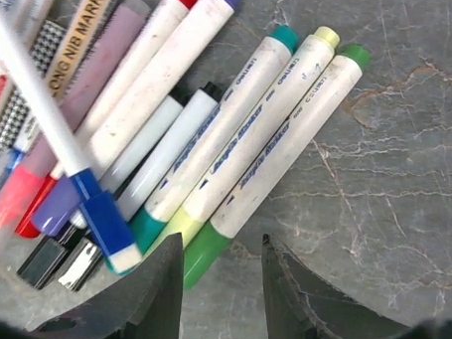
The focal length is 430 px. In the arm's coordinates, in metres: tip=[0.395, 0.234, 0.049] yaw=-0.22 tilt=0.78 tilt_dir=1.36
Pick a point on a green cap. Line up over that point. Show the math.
Green cap: at (207, 245)
Where the gripper would land: (224, 227)
Offset right in the image ≈ -0.007 m
Offset up in the image ≈ -0.008 m
Image right, in the arm's axes = (cos(yaw), sin(yaw)) = (cos(-0.22), sin(-0.22)) = (0.976, -0.218)
Image up, in the arm's axes = (-sin(yaw), cos(yaw)) = (0.218, 0.976)
Move = offset right · image right + offset up · image up = -0.007 · (0.976, -0.218) + (-0.008) · (0.218, 0.976) = (-0.009, -0.006) m
Target = tip + move = (0.395, 0.234) + (-0.009, -0.006) = (0.386, 0.228) m
Length of the move = √((-0.009)² + (-0.006)²) = 0.011 m
Lined up already (within 0.02 m)? 0.011 < 0.02, so yes
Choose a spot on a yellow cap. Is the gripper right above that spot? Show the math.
Yellow cap: at (324, 33)
Where the gripper would land: (224, 227)
Offset right in the image ≈ 0.039 m
Offset up in the image ≈ 0.077 m
Image right, in the arm's axes = (cos(yaw), sin(yaw)) = (cos(-0.22), sin(-0.22)) = (0.976, -0.218)
Image up, in the arm's axes = (-sin(yaw), cos(yaw)) = (0.218, 0.976)
Move = offset right · image right + offset up · image up = 0.039 · (0.976, -0.218) + 0.077 · (0.218, 0.976) = (0.055, 0.067) m
Target = tip + move = (0.395, 0.234) + (0.055, 0.067) = (0.450, 0.301) m
Length of the move = √(0.055² + 0.067²) = 0.087 m
Lined up (within 0.02 m)? 0.087 ≥ 0.02, so no
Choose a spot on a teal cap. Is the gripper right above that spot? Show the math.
Teal cap: at (283, 34)
Where the gripper would land: (224, 227)
Offset right in the image ≈ 0.023 m
Offset up in the image ≈ 0.077 m
Image right, in the arm's axes = (cos(yaw), sin(yaw)) = (cos(-0.22), sin(-0.22)) = (0.976, -0.218)
Image up, in the arm's axes = (-sin(yaw), cos(yaw)) = (0.218, 0.976)
Move = offset right · image right + offset up · image up = 0.023 · (0.976, -0.218) + 0.077 · (0.218, 0.976) = (0.039, 0.070) m
Target = tip + move = (0.395, 0.234) + (0.039, 0.070) = (0.434, 0.304) m
Length of the move = √(0.039² + 0.070²) = 0.080 m
Lined up (within 0.02 m)? 0.080 ≥ 0.02, so no
